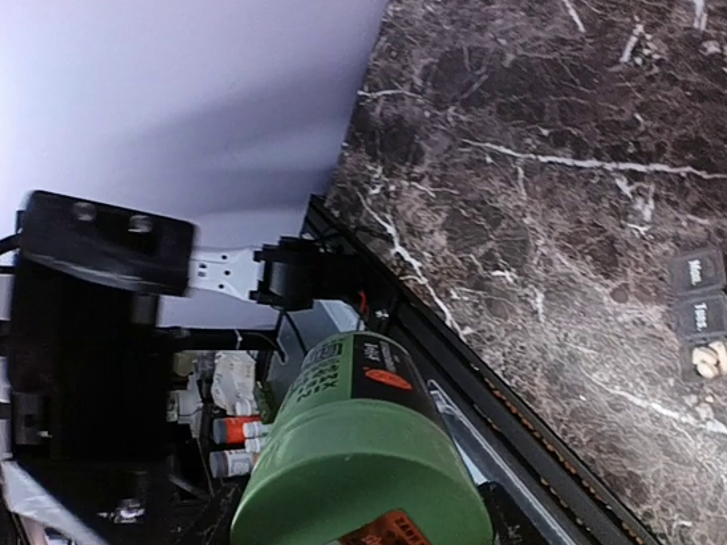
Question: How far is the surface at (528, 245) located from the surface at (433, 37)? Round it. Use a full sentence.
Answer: The surface at (433, 37) lies at a distance from the surface at (528, 245) of about 0.30 m.

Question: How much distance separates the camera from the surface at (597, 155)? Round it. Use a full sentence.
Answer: The estimated depth of the surface at (597, 155) from the camera is 0.33 m.

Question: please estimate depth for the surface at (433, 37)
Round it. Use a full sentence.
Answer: The camera is separated from the surface at (433, 37) by 0.51 m.

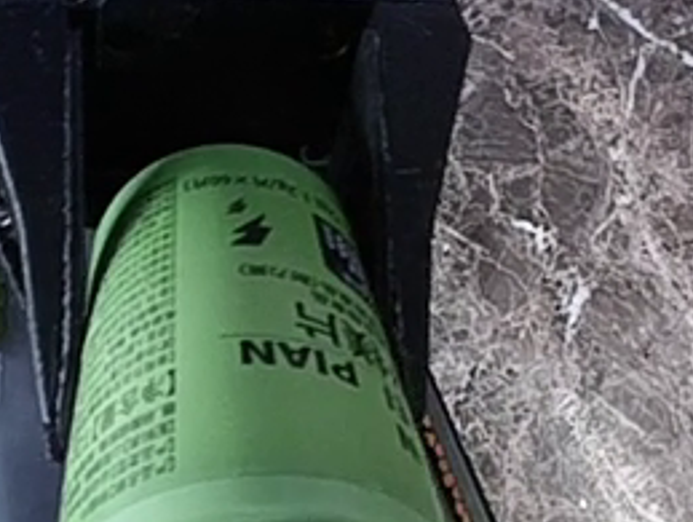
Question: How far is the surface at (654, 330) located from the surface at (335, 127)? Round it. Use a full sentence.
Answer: The surface at (335, 127) lies at a distance from the surface at (654, 330) of about 0.24 m.

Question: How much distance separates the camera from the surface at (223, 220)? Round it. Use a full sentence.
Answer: The estimated depth of the surface at (223, 220) from the camera is 0.13 m.

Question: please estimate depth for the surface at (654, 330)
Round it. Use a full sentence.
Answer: The camera is separated from the surface at (654, 330) by 0.37 m.

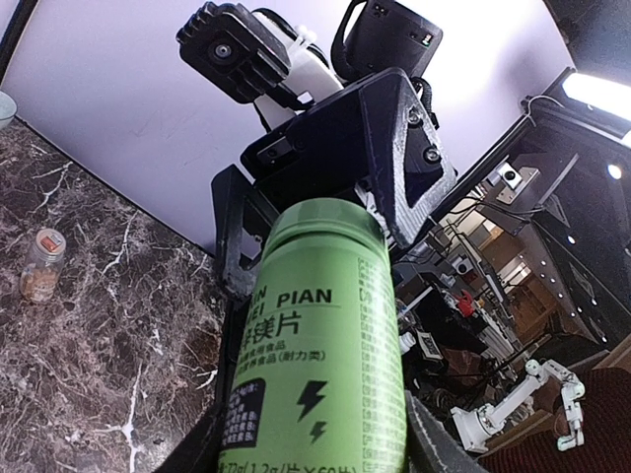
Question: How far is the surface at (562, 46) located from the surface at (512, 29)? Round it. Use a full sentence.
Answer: The surface at (512, 29) lies at a distance from the surface at (562, 46) of about 0.17 m.

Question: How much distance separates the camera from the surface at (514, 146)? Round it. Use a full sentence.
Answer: The estimated depth of the surface at (514, 146) from the camera is 0.67 m.

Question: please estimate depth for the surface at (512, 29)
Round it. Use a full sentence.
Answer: The camera is separated from the surface at (512, 29) by 0.54 m.

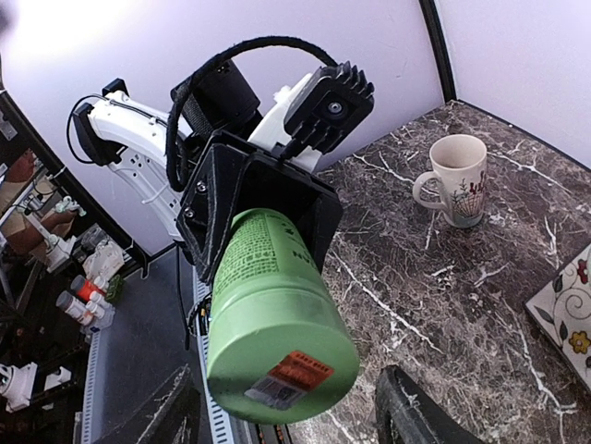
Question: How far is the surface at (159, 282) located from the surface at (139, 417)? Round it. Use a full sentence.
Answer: The surface at (139, 417) lies at a distance from the surface at (159, 282) of about 0.77 m.

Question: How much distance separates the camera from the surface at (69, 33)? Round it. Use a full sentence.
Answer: The estimated depth of the surface at (69, 33) from the camera is 0.48 m.

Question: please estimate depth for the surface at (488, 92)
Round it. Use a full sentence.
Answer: The camera is separated from the surface at (488, 92) by 0.65 m.

